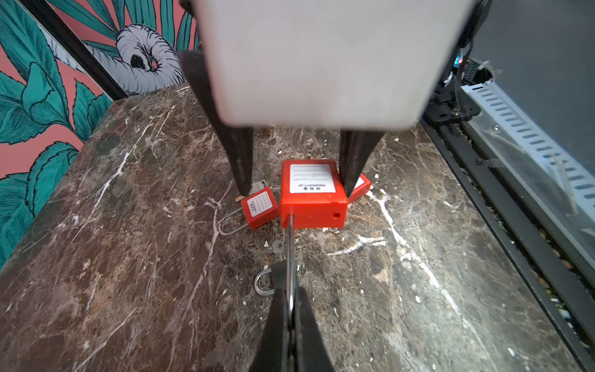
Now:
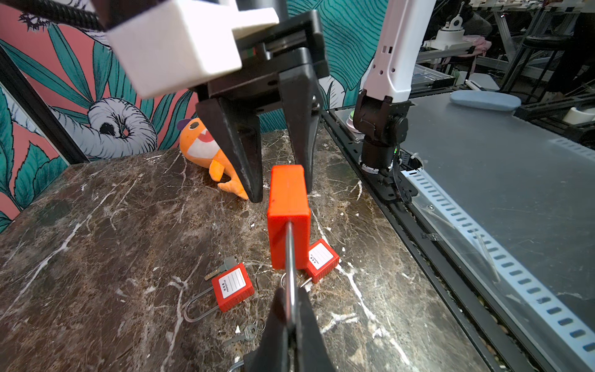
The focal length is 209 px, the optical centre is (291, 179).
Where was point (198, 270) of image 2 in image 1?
[229, 193]
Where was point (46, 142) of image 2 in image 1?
[89, 79]
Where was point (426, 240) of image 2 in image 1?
[482, 167]
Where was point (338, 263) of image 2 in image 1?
[369, 190]
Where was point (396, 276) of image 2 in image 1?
[436, 204]
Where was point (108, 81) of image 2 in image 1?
[126, 5]
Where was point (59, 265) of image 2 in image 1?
[117, 186]
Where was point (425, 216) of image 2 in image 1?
[486, 140]
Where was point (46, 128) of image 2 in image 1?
[85, 64]
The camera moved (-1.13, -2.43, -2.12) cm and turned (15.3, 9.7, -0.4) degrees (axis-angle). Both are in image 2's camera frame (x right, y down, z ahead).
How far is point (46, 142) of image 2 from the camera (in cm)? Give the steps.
In image 1: (89, 79)
Lens distortion: small, but non-square pixels can throw off triangulation
Estimated depth ~ 54.8 cm
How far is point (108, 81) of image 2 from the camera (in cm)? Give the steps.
In image 1: (126, 5)
Lens distortion: small, but non-square pixels can throw off triangulation
Estimated depth ~ 53.3 cm
